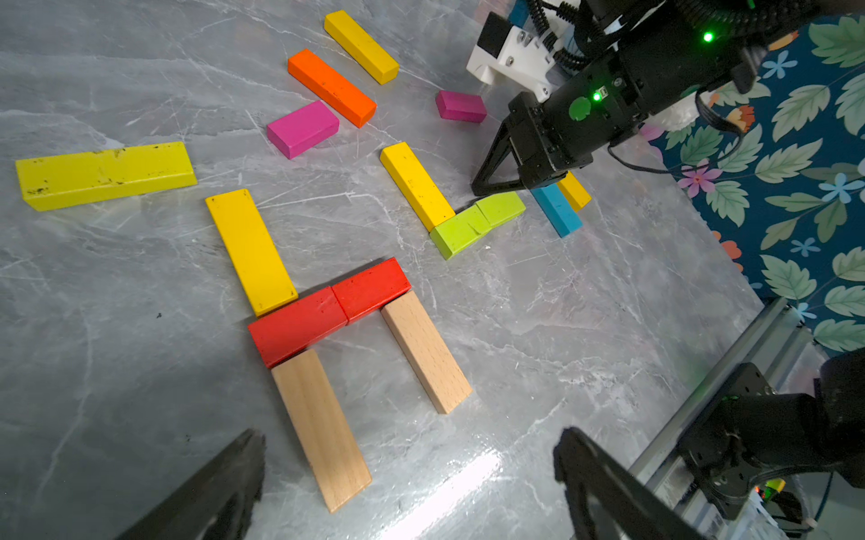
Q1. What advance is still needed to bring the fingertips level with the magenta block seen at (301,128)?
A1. Approximately 23.5 centimetres.

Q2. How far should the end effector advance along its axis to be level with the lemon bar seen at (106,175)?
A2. Approximately 14.7 centimetres.

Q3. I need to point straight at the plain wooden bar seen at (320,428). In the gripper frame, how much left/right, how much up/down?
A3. Left: 6.3 centimetres / down: 8.3 centimetres.

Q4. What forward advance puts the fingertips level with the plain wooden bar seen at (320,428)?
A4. Approximately 6.8 centimetres.

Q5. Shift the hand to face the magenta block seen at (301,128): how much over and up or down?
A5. Left: 10.5 centimetres / up: 7.3 centimetres.

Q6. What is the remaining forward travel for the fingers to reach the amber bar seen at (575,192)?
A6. Approximately 32.4 centimetres.

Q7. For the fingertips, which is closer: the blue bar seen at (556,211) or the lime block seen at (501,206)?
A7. The lime block.

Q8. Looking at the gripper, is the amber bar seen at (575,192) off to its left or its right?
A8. Right.

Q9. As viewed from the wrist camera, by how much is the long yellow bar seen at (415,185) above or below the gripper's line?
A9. Up: 2.5 centimetres.

